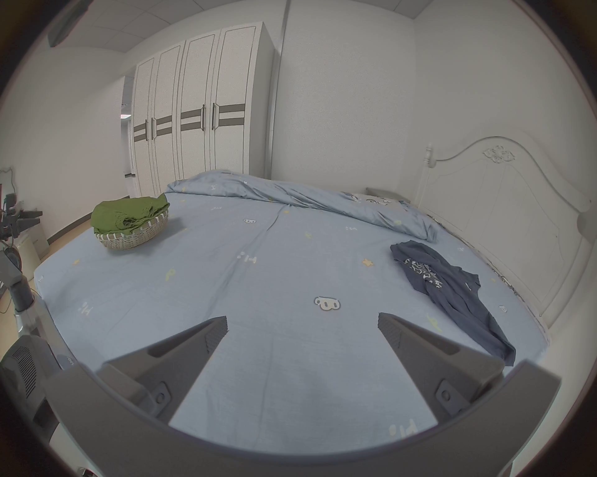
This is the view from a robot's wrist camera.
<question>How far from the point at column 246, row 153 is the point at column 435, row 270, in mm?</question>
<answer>1474</answer>
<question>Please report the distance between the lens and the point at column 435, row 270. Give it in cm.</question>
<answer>36.4</answer>
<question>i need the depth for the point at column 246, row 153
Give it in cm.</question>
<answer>125.6</answer>
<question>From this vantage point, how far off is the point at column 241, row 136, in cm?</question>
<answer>118.7</answer>
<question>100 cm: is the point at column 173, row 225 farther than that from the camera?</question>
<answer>Nope</answer>
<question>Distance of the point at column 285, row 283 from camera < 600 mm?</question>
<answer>Yep</answer>
